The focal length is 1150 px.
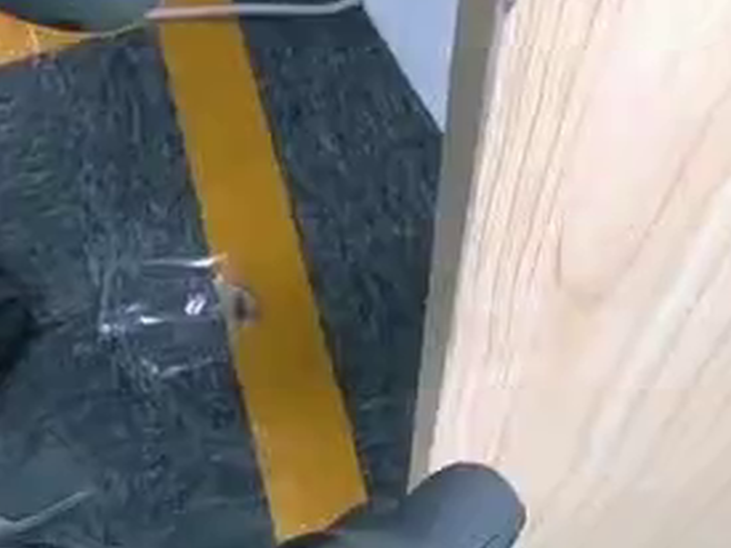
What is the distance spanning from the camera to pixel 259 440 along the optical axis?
28.87 inches

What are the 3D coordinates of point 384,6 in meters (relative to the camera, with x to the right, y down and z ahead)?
(0.010, -0.198, 0.871)

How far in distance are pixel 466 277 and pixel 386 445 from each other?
52.7cm

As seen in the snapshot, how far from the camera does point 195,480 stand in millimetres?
719

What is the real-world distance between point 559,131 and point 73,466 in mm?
596

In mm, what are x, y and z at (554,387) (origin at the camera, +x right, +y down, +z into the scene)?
(44, 28, 287)

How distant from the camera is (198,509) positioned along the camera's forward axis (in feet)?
2.324

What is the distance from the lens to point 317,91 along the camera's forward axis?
87.1 centimetres

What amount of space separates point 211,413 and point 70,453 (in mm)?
95

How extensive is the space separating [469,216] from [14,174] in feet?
2.259

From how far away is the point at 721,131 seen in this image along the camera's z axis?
197 millimetres

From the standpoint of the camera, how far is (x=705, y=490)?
0.422 m

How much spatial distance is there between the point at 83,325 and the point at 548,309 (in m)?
0.573

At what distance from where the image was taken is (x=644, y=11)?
6.37 inches

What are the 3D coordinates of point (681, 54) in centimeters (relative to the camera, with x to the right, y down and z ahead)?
(4.5, -3.1, 17.4)

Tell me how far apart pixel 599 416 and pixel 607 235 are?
0.357 feet

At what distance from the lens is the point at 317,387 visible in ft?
2.470

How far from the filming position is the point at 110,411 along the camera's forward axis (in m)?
0.739
